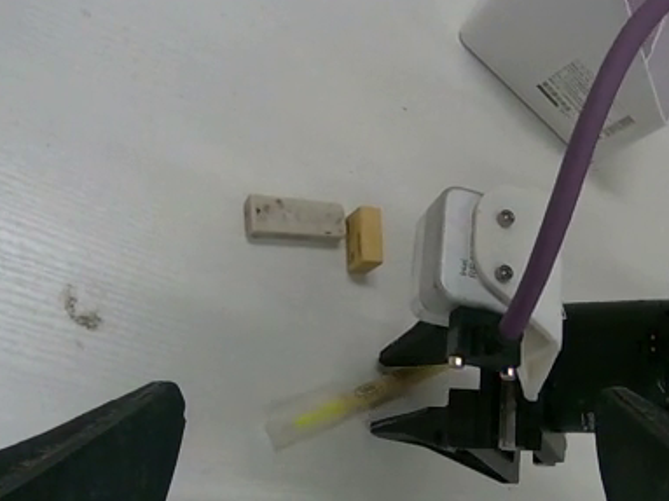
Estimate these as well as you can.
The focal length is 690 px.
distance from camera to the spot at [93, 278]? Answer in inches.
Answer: 12.8 inches.
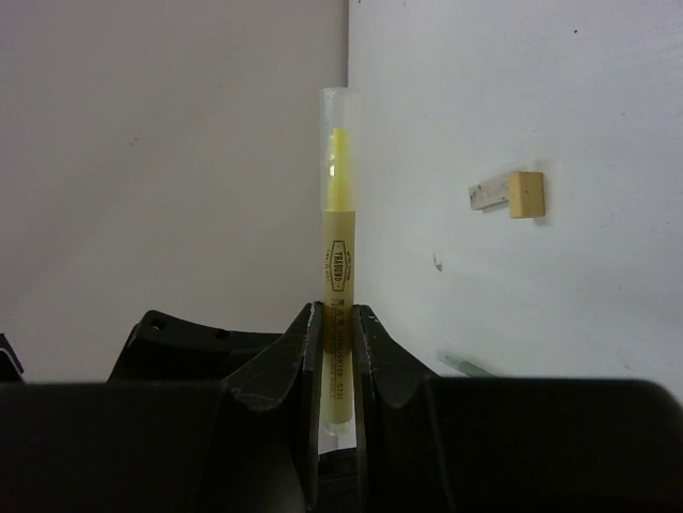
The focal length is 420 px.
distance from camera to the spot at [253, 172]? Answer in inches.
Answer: 25.3 inches.
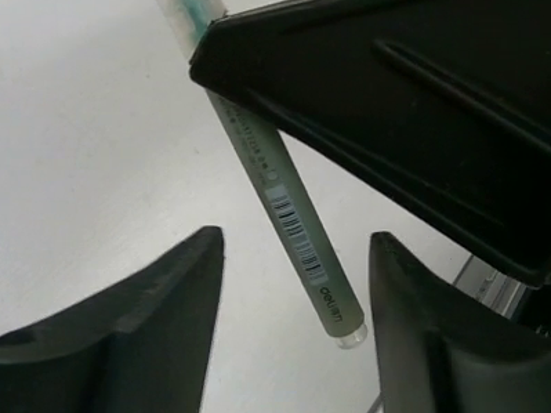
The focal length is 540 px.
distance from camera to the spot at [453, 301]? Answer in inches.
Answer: 3.6 inches.
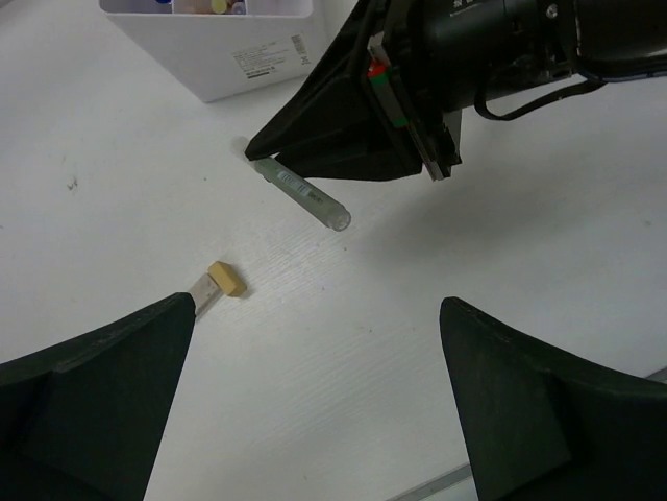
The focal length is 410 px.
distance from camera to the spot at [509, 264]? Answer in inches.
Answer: 12.7 inches.
